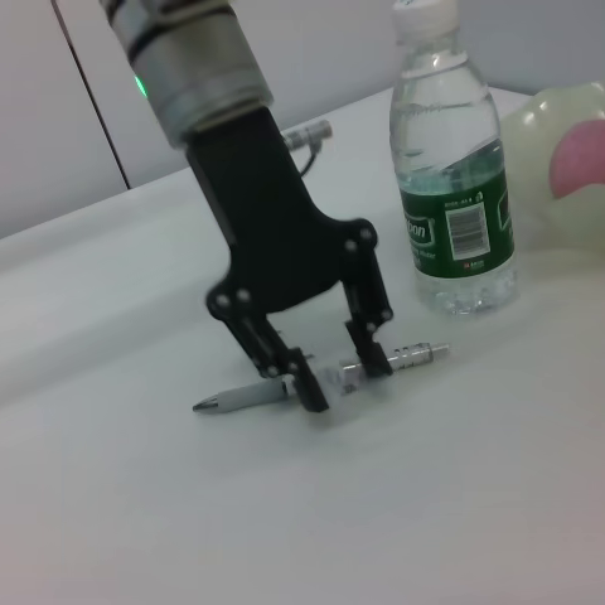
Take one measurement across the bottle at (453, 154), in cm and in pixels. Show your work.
Actual span ~ 5.8 cm
Edge pixels: (393, 162), (502, 148)
Span in pixels = sqrt((502 - 393)**2 + (162 - 148)**2) = 110 px
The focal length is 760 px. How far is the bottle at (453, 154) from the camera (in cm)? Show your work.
Distance = focal length * actual span / span in pixels = 760 * 5.8 / 110 = 40.1 cm
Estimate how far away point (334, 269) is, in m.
0.356
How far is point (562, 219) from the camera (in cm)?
45.9
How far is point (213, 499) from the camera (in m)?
0.375
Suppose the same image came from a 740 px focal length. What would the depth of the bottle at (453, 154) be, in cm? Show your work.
Distance = focal length * actual span / span in pixels = 740 * 5.8 / 110 = 39.0 cm
